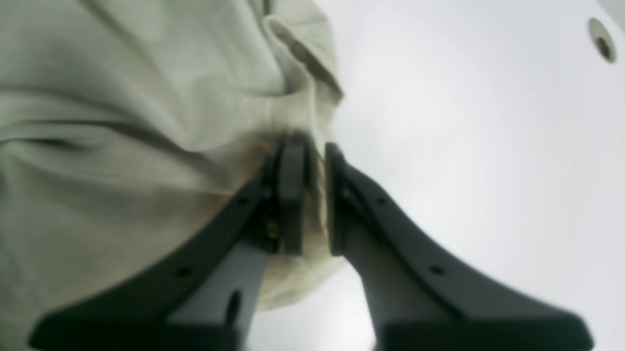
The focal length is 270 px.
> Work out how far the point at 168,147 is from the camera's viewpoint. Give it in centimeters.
About 12.2 centimeters
